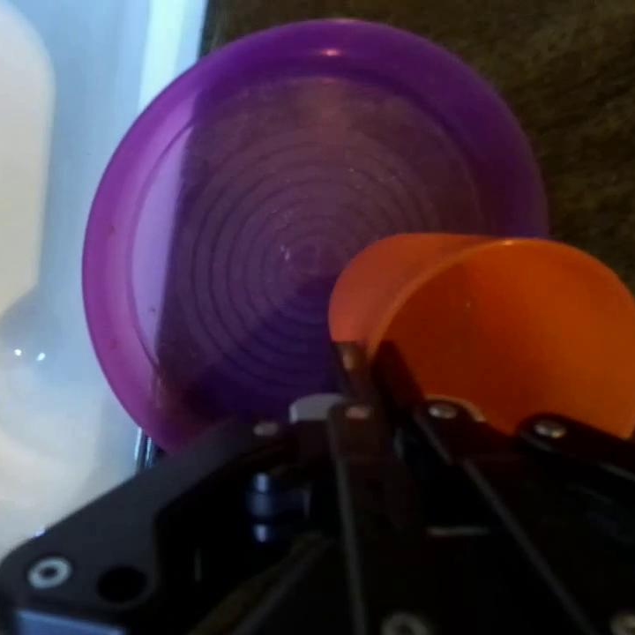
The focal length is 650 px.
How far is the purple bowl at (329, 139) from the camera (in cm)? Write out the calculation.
Physical span ≈ 17.7 cm
Edges: (95, 347), (475, 74)
Apparent span = √((475 − 95)² + (347 − 74)²) = 468 px
Depth = focal length × physical span ÷ apparent span = 650 × 17.7 ÷ 468 = 24.6 cm
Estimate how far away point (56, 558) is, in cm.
8.7
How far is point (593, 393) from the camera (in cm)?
19.1
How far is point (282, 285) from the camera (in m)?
0.27
